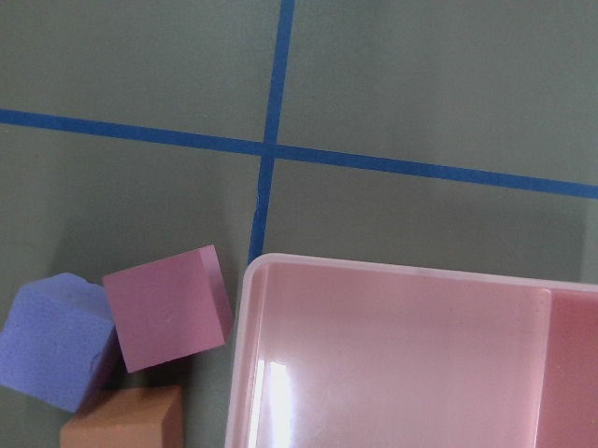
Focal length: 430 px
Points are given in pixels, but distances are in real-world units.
Measure the spot at (521, 220) to the spot at (321, 69), straight line.
Answer:
192 mm
depth of the spot at (412, 105)
Answer:
326 mm
From the camera, how far is the spot at (450, 269)?
Answer:
329 mm
In this photo, does the spot at (369, 95) lie less than 200 mm from the point the shot was taken from?
Answer:
no
Camera distance of the spot at (321, 69)?
Answer:
322 mm
Tell me the distance from the viewpoint to the spot at (203, 188).
Answer:
317 mm
How far is the spot at (521, 220) from me, looking through this camera?
Answer:
333 mm
